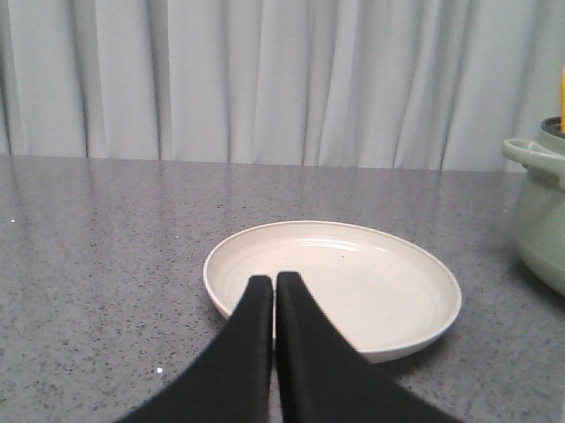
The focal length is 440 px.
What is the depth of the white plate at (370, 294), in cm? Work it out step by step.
Real size ≈ 19.4 cm
Edge pixels: (215, 247), (454, 320)
Size in the image = sqrt((454 - 215)^2 + (320 - 247)^2) = 250 px
Depth = focal length * real size / size in the image = 440 * 19.4 / 250 = 34.1 cm
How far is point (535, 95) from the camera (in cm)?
73.8
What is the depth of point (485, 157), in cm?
75.7
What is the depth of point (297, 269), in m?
0.39
